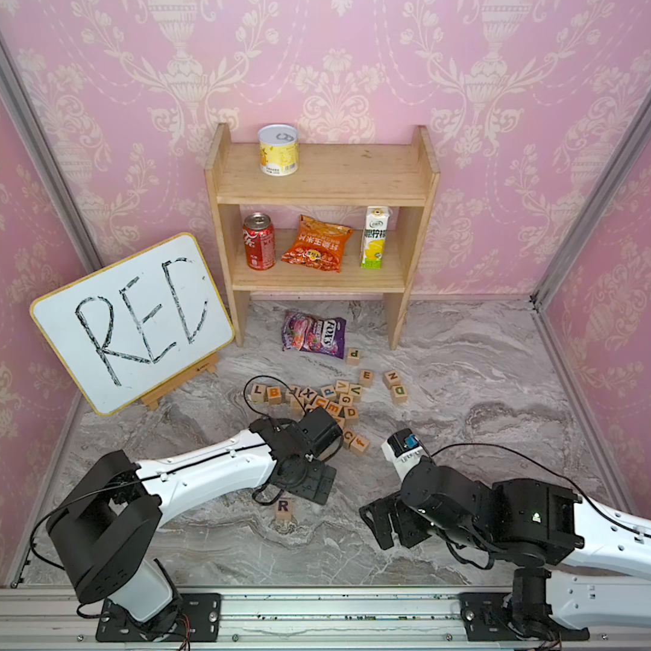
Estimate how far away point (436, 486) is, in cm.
49.9
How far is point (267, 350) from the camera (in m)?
1.121
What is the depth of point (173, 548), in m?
0.832
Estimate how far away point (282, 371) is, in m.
1.078
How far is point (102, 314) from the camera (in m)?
0.880
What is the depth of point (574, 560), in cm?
46.4
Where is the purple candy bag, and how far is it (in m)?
(301, 331), 1.110 m
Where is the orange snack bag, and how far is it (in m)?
(321, 244), 0.988 m
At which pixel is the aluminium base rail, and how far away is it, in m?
(419, 639), 0.746 m
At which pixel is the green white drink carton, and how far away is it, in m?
(374, 236), 0.924 m
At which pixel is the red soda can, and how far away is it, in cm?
(258, 234), 90.9 cm
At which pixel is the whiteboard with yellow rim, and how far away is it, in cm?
(128, 328), 91.4 cm
